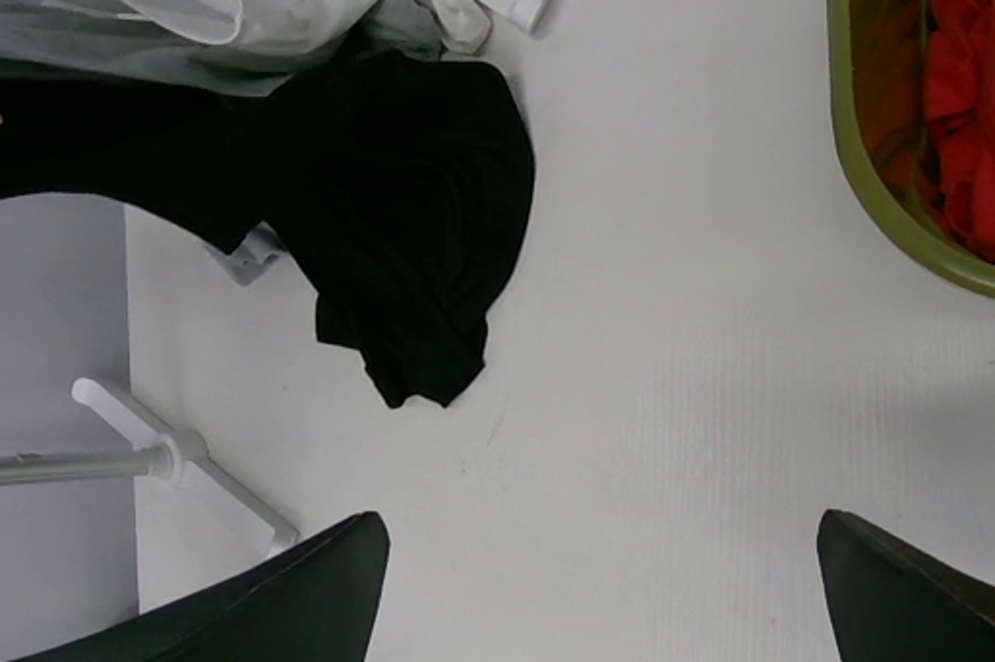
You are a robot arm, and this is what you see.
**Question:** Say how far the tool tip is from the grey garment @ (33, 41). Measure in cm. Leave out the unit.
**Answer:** 43.8

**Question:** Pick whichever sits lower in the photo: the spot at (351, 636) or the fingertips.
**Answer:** the spot at (351, 636)

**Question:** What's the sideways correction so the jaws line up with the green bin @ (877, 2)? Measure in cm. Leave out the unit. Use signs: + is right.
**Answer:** +9.7

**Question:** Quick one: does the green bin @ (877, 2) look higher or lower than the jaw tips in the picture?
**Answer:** higher

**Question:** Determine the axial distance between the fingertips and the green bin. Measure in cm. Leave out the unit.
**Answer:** 20.4

